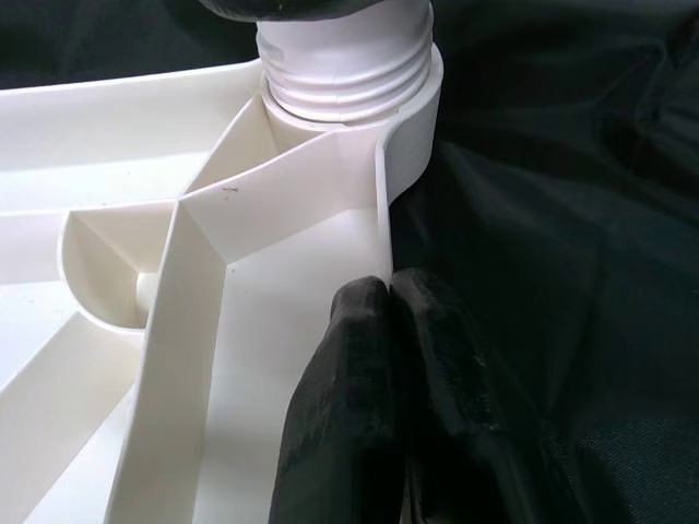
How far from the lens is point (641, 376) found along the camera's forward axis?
0.118 metres

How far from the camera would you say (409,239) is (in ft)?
0.506

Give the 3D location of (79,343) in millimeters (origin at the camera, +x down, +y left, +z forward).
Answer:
(24, 81, 132)

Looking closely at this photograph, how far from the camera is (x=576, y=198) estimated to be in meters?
0.155

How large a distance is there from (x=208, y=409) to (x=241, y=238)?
58mm

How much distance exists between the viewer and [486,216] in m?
0.155

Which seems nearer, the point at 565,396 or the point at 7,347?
the point at 565,396

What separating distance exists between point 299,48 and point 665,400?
132mm

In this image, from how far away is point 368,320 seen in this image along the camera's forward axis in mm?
71

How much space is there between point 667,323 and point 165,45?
25.5 centimetres

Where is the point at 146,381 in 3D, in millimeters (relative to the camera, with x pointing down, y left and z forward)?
(29, 50, 107)

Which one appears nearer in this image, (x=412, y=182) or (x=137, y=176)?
(x=412, y=182)

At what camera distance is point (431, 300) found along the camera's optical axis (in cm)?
7.4

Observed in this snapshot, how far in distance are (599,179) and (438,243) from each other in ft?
0.209

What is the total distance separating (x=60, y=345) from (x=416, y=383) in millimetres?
114

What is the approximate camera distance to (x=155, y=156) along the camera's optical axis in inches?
7.87

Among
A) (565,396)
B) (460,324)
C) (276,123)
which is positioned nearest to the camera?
(460,324)

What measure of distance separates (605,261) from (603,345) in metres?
0.030

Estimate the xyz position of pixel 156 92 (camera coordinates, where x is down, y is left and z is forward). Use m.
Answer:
(-0.066, 0.077, 0.173)

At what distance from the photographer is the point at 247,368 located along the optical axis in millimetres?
135

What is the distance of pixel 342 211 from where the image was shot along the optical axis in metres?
0.162

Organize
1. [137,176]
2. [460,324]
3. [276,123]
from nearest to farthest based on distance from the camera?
[460,324]
[276,123]
[137,176]

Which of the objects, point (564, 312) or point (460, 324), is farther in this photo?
point (564, 312)
